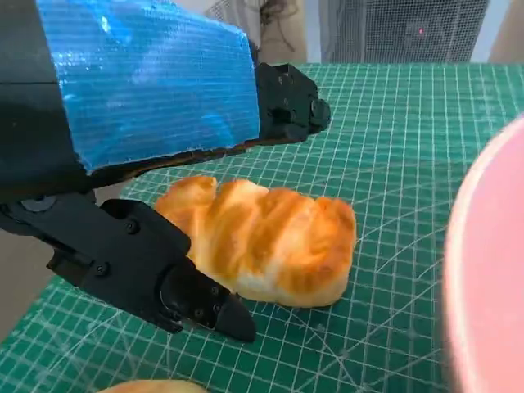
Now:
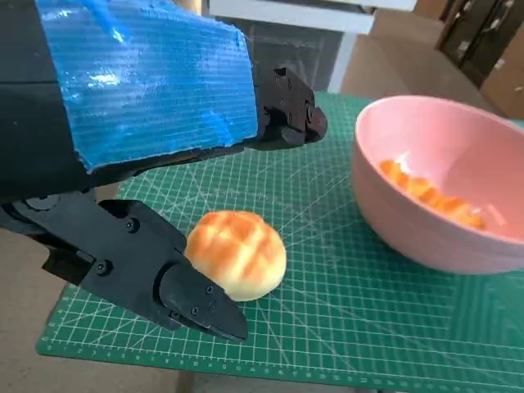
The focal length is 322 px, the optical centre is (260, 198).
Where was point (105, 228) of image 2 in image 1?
on the gripper
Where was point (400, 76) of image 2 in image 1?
out of view
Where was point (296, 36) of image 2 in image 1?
out of view
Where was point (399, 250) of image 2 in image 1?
out of view
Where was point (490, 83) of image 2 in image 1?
out of view
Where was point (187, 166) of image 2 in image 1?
hidden
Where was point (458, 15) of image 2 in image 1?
out of view
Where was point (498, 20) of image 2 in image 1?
out of view
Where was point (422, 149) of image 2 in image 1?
out of view
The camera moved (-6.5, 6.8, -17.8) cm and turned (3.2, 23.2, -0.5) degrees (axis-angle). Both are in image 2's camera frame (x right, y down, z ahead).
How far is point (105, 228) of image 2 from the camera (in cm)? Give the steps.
In image 1: it moves with the camera, so can't triangulate
Depth by eye: about 7.6 cm
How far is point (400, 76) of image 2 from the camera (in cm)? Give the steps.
In image 1: out of view, so can't triangulate
Depth by eye: about 231.8 cm
